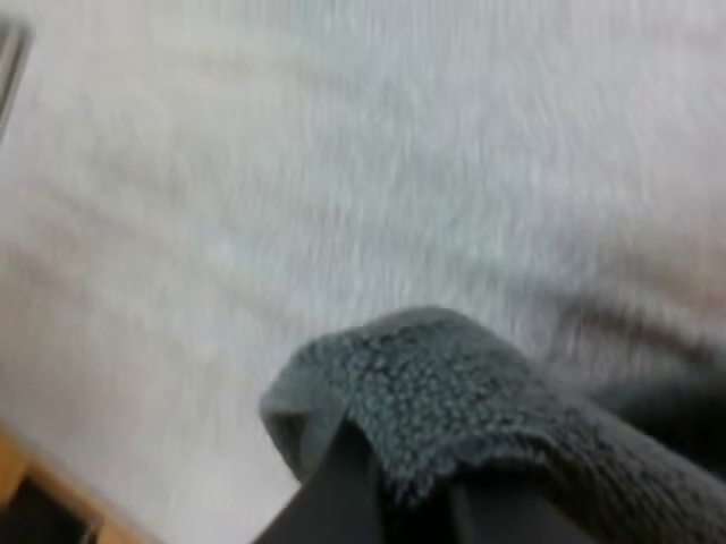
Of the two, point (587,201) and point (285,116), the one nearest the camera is point (587,201).
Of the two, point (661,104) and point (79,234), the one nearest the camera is point (661,104).
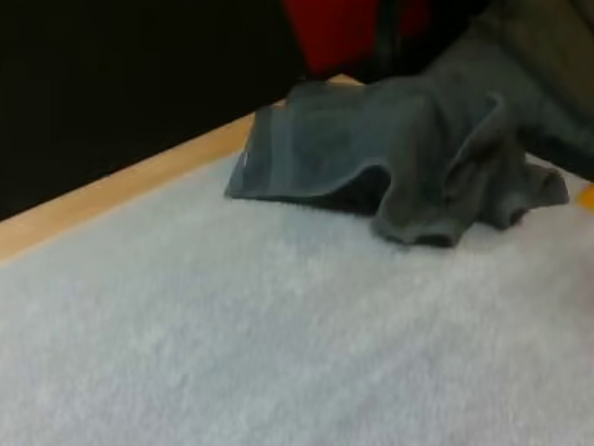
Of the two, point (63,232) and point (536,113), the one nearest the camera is point (63,232).
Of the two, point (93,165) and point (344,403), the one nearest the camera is point (344,403).
